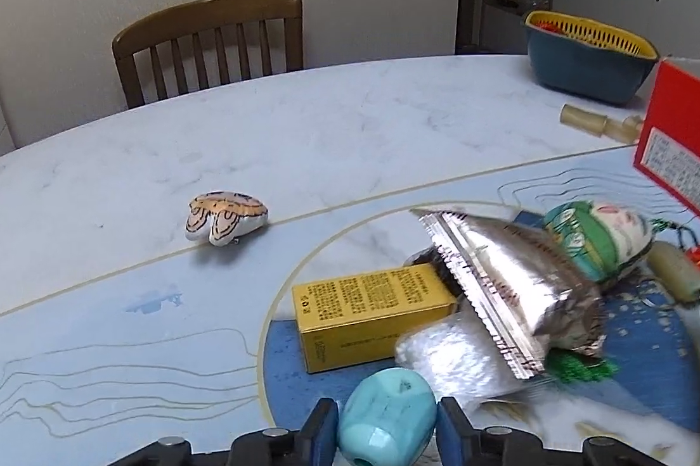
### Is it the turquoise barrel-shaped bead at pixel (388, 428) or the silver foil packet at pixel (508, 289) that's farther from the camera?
the silver foil packet

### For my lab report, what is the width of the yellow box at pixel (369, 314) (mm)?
about 42 millimetres

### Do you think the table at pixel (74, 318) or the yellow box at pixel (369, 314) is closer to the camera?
the yellow box

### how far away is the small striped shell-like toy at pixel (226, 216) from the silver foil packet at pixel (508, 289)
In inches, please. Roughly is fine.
about 7 inches

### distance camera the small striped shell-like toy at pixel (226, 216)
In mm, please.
about 269 millimetres

